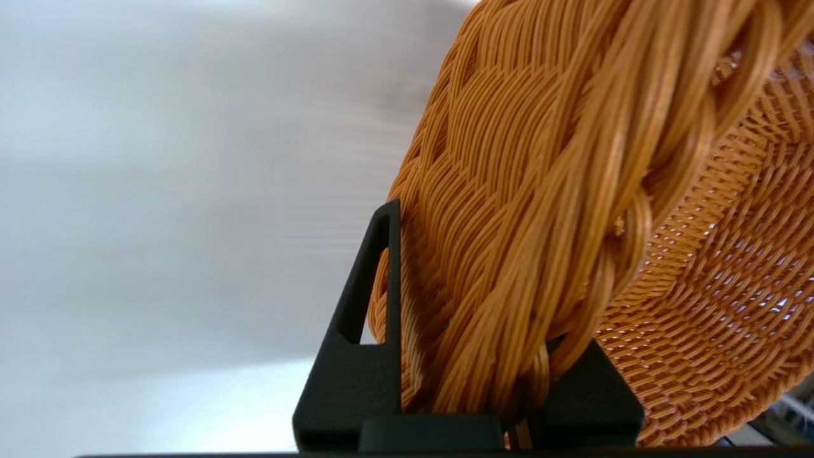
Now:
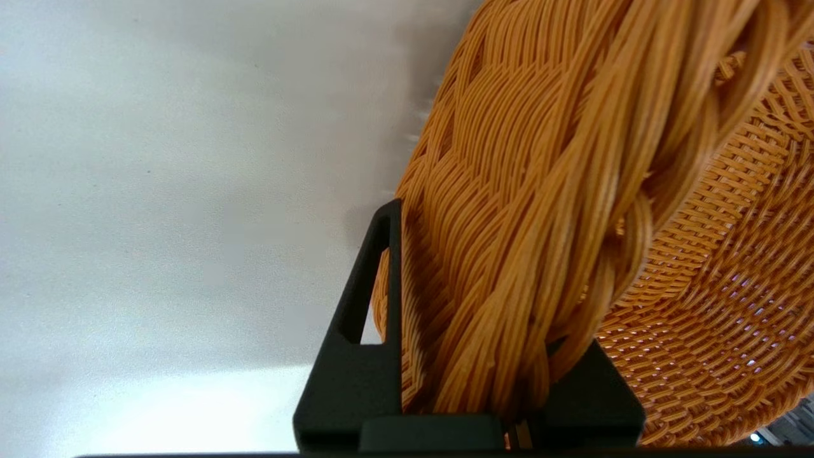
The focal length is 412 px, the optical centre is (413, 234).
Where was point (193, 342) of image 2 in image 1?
[320, 295]
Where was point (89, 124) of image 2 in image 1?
[275, 132]
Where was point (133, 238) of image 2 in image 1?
[291, 209]
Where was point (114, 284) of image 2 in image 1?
[277, 245]
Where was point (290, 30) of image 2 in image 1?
[384, 62]
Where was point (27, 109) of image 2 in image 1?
[247, 125]
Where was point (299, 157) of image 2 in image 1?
[390, 144]
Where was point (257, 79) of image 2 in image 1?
[366, 94]
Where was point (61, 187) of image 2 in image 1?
[256, 174]
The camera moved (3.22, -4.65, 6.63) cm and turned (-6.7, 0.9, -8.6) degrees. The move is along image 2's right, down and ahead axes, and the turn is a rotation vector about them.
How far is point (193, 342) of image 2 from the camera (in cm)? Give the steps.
Same point in image 1: (320, 295)
Lens distortion: small
With the camera's turn undone = (320, 295) rotated by (6.7, -0.9, 8.6) degrees = (310, 232)
Parallax in x = 310 - 193 = 117 px
Pixels from centre = 310 - 413 = -103 px
Depth = (focal length * move right - pixels from centre * move ahead) / parallax = (412 * 3.22 - (-103) * 6.63) / 117 = (1326.64 - (-682.89)) / 117 = 2009.53 / 117 = 17.2 cm
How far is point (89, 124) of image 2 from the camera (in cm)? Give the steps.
Same point in image 1: (275, 132)
Lens distortion: small
With the camera's turn undone = (275, 132) rotated by (6.7, -0.9, 8.6) degrees = (283, 57)
Parallax in x = 283 - 89 = 194 px
Pixels from centre = 283 - 413 = -130 px
Depth = (focal length * move right - pixels from centre * move ahead) / parallax = (412 * 3.22 - (-130) * 6.63) / 194 = (1326.64 - (-861.9)) / 194 = 2188.54 / 194 = 11.3 cm
